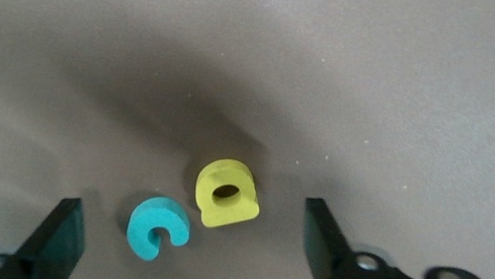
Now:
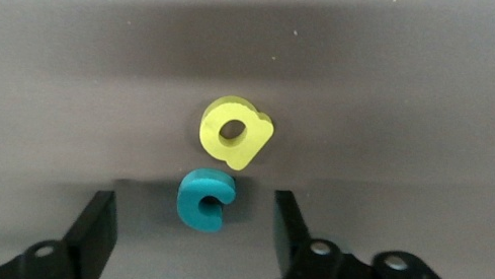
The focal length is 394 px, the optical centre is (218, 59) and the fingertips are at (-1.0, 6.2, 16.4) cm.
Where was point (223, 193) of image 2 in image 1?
[176, 230]
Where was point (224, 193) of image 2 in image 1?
[177, 230]
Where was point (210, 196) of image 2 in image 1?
[163, 228]
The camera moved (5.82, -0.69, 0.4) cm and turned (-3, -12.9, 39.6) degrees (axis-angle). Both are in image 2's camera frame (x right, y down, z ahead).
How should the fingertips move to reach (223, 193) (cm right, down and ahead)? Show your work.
In image 1: (176, 230)
Lens distortion: small
Without the rotation = (176, 230) rotated by (3, 12.9, -39.6) degrees = (372, 170)
Parallax in x = 372 - 223 = 149 px
Pixels from centre = 372 - 218 = 154 px
Depth = (focal length · move right - pixels from centre · move ahead) / parallax = (394 · 5.82 - 154 · 0.4) / 149 = (2293.08 - 61.6) / 149 = 2231.48 / 149 = 15.0 cm
Right of the camera = (x - centre x) · depth / focal length = (223 - 218) · 15.0 / 394 = 0.2 cm
Down from the camera = (y - centre y) · depth / focal length = (193 - 59) · 15.0 / 394 = 5.1 cm
Offset = (right, down, depth) - fingertips = (0.2, 5.1, 15.0) - (-1.0, 6.2, 16.4) = (1.2, -1.1, -1.4) cm
Between the fingers? maybe
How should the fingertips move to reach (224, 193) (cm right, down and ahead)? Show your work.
In image 1: (177, 230)
Lens distortion: small
Without the rotation = (177, 230) rotated by (3, 12.9, -39.6) degrees = (373, 170)
Parallax in x = 373 - 224 = 149 px
Pixels from centre = 373 - 218 = 155 px
Depth = (focal length · move right - pixels from centre · move ahead) / parallax = (394 · 5.82 - 155 · 0.4) / 149 = (2293.08 - 62) / 149 = 2231.08 / 149 = 15.0 cm
Right of the camera = (x - centre x) · depth / focal length = (224 - 218) · 15.0 / 394 = 0.2 cm
Down from the camera = (y - centre y) · depth / focal length = (193 - 59) · 15.0 / 394 = 5.1 cm
Offset = (right, down, depth) - fingertips = (0.2, 5.1, 15.0) - (-1.0, 6.2, 16.4) = (1.2, -1.1, -1.4) cm
Between the fingers? maybe
